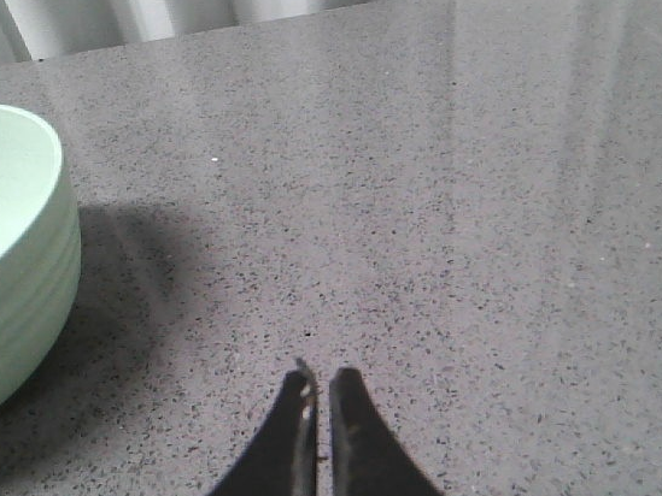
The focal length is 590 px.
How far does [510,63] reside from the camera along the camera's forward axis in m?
0.470

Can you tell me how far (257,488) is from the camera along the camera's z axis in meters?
0.074

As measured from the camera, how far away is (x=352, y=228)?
13.50 inches

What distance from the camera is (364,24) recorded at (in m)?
0.565

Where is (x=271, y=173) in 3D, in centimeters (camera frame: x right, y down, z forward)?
(-4.0, -5.0, 39.6)

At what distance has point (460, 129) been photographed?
408mm

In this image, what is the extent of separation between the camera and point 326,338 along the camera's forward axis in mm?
284

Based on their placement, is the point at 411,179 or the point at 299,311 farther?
the point at 411,179

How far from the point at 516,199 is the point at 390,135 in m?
0.107

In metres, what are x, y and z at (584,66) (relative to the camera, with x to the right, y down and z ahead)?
(0.189, -0.135, 0.450)

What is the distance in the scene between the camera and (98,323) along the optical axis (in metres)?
0.309

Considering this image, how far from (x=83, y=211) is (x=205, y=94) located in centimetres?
16.2

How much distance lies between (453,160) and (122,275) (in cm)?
21.5

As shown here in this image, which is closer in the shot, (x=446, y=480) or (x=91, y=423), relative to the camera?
(x=446, y=480)

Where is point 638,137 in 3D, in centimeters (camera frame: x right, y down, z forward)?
(19.0, -6.8, 37.4)

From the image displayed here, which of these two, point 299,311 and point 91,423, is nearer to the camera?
point 91,423

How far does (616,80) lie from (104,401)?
394 millimetres

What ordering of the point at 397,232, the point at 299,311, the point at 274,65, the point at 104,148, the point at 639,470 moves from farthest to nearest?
1. the point at 274,65
2. the point at 104,148
3. the point at 397,232
4. the point at 299,311
5. the point at 639,470

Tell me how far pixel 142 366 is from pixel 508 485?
0.171 meters

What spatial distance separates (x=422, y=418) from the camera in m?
0.246

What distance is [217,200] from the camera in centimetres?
38.0

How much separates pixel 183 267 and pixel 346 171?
4.88 inches

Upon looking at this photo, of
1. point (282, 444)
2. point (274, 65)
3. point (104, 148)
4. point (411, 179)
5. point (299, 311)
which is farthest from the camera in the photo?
point (274, 65)
